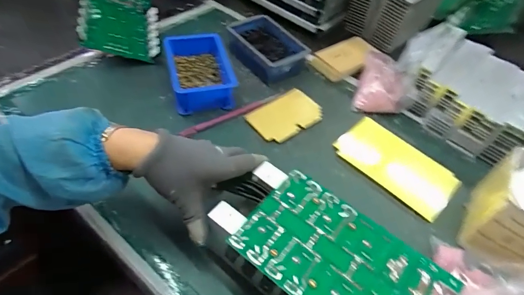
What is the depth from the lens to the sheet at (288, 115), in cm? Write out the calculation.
Opposite edges: (258, 132), (314, 101)
Physical span parallel to the image plane ~ 10.8 cm
Span in the image = sqrt((314 - 258)**2 + (132 - 101)**2) = 64 px
Focal length ~ 350 px
Distance from the camera = focal length * physical span / span in the image = 350 * 10.8 / 64 = 59.1 cm
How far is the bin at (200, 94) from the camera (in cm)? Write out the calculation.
Opposite edges: (191, 34), (191, 114)
Physical span parallel to the image plane ~ 13.6 cm
Span in the image = 114 - 34 = 80 px
Distance from the camera = focal length * physical span / span in the image = 350 * 13.6 / 80 = 59.5 cm
